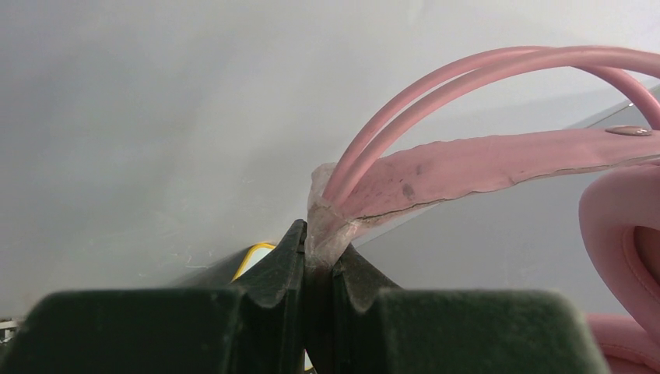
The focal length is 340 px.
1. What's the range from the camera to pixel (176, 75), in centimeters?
24.4 centimeters
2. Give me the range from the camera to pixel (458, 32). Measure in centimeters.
31.4 centimeters
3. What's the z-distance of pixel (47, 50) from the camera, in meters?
0.198 meters
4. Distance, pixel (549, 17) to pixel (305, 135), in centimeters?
27.8 centimeters
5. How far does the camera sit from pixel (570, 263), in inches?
26.7 inches
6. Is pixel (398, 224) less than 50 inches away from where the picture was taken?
Yes
